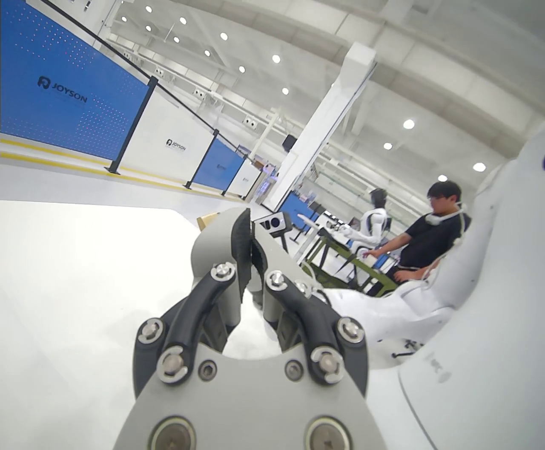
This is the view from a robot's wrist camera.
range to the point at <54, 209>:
1.4 feet
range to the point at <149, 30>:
18.3 feet
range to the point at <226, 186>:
16.1 feet
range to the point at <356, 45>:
10.3 feet
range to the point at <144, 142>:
8.2 feet
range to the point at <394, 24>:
9.8 feet
